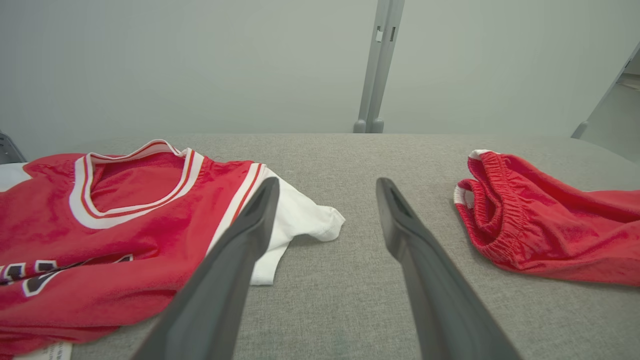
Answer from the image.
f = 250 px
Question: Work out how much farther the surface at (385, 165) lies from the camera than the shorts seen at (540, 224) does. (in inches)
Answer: 4.6

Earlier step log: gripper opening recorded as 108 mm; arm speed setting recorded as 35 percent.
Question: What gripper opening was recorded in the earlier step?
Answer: 108 mm

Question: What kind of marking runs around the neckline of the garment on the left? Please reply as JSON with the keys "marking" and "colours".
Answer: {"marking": "stripes", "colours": ["white", "red"]}

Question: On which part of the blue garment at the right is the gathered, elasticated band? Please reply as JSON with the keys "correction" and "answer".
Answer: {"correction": "The garment at the right is red, not blue.", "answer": "The gathered band is at its left end."}

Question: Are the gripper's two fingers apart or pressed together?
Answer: Apart

